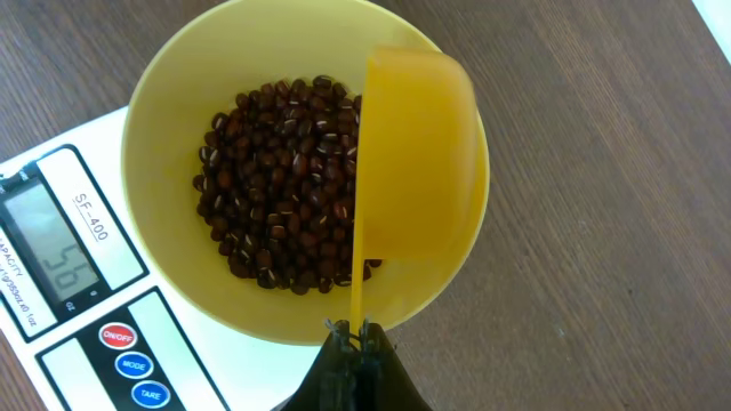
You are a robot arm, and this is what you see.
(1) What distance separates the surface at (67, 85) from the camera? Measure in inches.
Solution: 7.3 inches
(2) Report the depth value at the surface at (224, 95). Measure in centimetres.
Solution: 14.6 centimetres
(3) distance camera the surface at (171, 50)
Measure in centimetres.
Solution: 11.6 centimetres
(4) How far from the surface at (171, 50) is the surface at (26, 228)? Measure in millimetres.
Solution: 111 millimetres
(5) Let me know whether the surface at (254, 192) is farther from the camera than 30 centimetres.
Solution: No
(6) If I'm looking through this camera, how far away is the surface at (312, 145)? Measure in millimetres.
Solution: 153 millimetres
